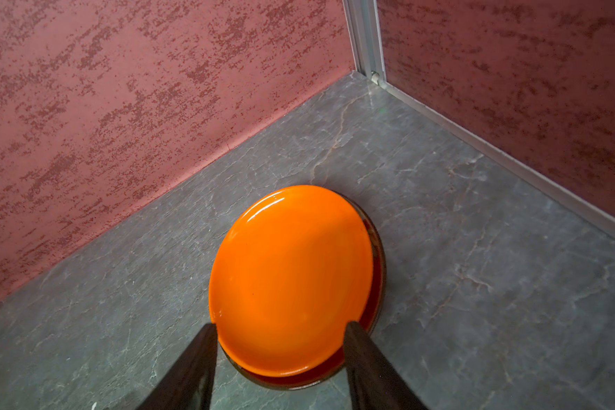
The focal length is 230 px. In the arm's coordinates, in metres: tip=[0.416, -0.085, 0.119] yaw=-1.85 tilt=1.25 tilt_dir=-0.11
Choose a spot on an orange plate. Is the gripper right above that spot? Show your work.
Orange plate: at (290, 275)
Where the gripper would land: (333, 372)
Offset right in the picture: about -0.032 m
Offset up in the picture: about 0.073 m
Picture right, in the arm's axes = (cos(yaw), sin(yaw)) = (cos(-1.85), sin(-1.85)) = (-0.276, -0.961)
Picture up, in the arm's axes = (-sin(yaw), cos(yaw)) = (0.961, -0.276)
Move = offset right * picture right + offset up * picture up = -0.032 * (-0.276, -0.961) + 0.073 * (0.961, -0.276) = (0.079, 0.011) m
Goal = tip + move = (0.416, -0.085) + (0.079, 0.011) = (0.495, -0.074) m
Length of the move = sqrt(0.079^2 + 0.011^2) = 0.080 m
Lined up (within 0.02 m)? 0.080 >= 0.02, so no
